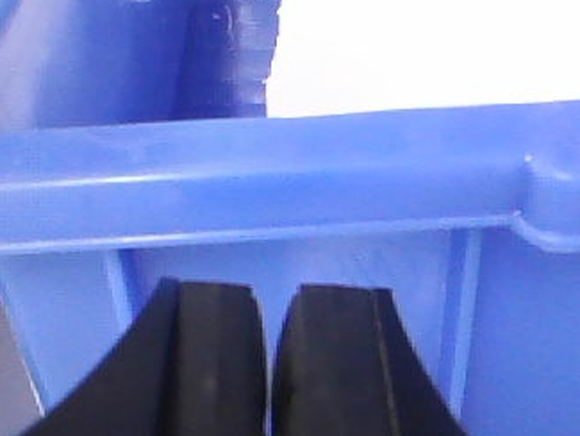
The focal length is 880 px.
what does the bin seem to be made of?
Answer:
smooth, shiny plastic
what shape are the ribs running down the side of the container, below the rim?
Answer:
they're narrow, straight strips.
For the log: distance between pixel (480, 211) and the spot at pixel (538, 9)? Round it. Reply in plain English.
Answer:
Roughly 25 centimetres.
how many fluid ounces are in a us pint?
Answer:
16 fluid ounces
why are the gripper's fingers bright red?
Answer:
they aren't, they're black
